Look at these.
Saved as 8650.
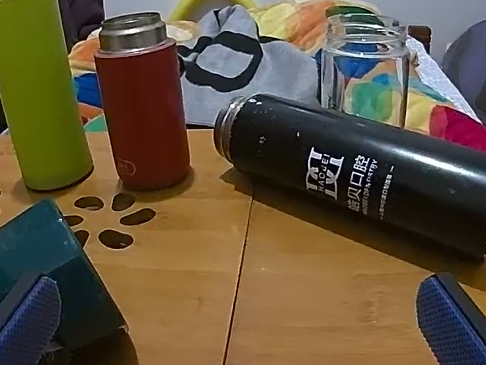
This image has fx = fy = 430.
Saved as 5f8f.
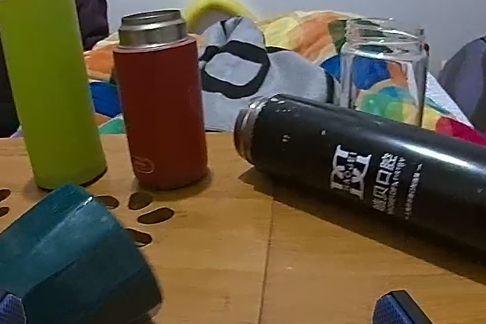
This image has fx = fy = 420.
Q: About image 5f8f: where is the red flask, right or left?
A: left
